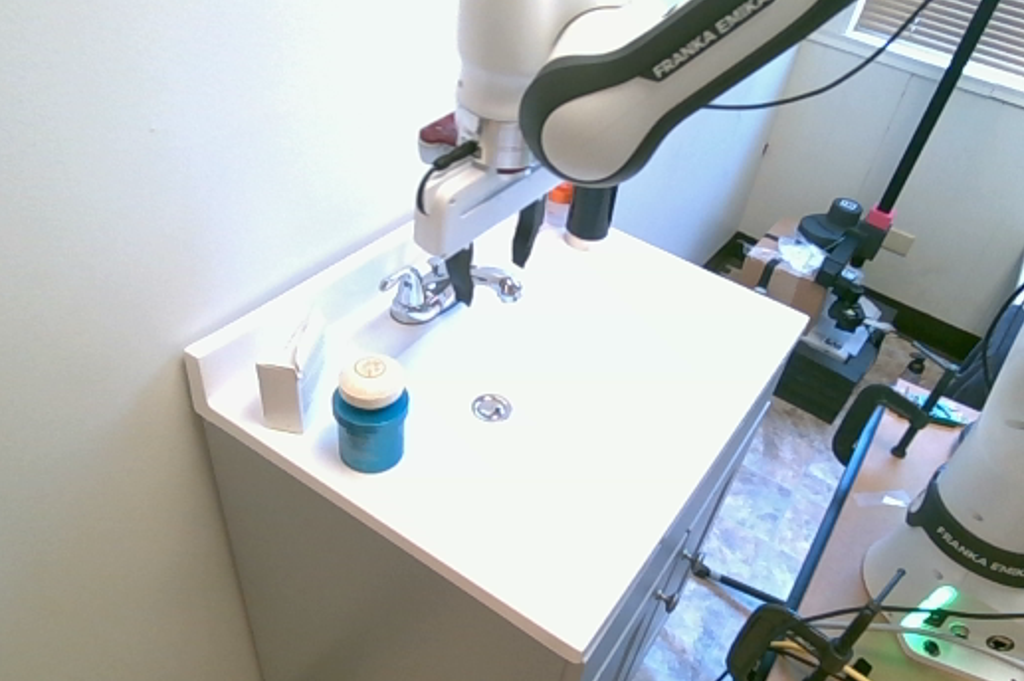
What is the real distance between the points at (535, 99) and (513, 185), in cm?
18.8
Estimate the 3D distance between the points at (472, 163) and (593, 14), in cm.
16.5
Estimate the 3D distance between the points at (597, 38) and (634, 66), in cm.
6.4
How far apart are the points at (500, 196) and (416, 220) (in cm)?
8.5
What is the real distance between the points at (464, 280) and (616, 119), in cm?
29.2
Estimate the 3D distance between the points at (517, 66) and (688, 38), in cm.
16.3
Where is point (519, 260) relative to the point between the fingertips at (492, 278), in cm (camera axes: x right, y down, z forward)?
3.0, -2.2, 1.5
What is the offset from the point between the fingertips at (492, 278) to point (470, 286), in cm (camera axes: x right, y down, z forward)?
-1.9, 1.5, -4.9
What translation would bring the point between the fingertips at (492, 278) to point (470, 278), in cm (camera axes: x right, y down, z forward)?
-1.8, 0.8, -5.8
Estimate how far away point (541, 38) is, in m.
0.603
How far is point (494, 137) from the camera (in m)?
0.664
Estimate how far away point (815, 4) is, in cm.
47.9
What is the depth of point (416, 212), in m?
0.697
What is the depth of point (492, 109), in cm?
64.6
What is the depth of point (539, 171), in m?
0.762
